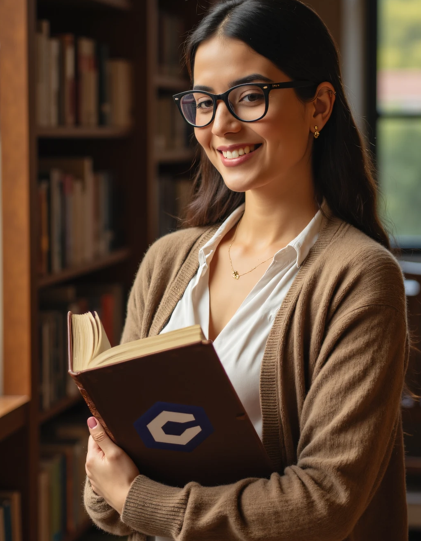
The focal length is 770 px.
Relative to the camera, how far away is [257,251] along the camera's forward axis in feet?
4.32

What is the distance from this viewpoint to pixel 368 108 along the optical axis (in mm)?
4012

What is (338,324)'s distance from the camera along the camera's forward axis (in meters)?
1.08

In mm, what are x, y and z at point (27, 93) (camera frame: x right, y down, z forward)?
(-431, -418, 1814)

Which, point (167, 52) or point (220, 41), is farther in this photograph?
point (167, 52)

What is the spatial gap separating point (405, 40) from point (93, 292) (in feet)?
7.74

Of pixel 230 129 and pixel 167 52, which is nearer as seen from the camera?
pixel 230 129

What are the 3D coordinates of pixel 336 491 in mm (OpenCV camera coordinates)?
(169, 295, 1035)

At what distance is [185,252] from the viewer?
1367 mm

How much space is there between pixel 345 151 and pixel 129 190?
5.05ft

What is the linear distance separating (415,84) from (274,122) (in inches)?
122

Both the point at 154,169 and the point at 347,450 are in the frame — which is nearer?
the point at 347,450

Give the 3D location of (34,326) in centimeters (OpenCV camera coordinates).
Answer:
(-43, 14, 190)

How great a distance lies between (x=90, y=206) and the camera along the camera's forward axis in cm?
242

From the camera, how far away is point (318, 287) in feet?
3.75

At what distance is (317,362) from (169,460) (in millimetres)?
259

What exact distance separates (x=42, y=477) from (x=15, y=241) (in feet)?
2.30

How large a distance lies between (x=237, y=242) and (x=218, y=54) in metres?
0.35

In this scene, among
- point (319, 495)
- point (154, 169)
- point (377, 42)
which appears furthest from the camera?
point (377, 42)

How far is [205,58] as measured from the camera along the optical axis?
1.19 meters

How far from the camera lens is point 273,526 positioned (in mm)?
1035

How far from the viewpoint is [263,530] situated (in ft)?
3.41

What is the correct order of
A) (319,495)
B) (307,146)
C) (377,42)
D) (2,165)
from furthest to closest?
(377,42)
(2,165)
(307,146)
(319,495)
